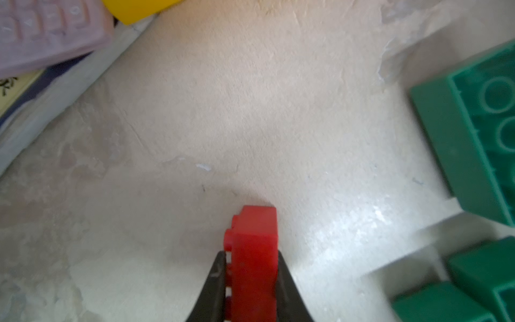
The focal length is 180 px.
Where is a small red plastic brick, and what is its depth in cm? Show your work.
Pixel: (251, 239)
Endpoints: (231, 264), (277, 263)
Apparent size = sqrt((277 - 231)^2 + (264 - 263)^2) = 46 px
Actual size ≈ 1.9 cm
Distance = focal length * actual size / apparent size = 180 * 1.9 / 46 = 7.4 cm
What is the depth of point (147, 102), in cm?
10.7
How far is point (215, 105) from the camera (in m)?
0.103
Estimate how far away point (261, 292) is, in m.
0.074
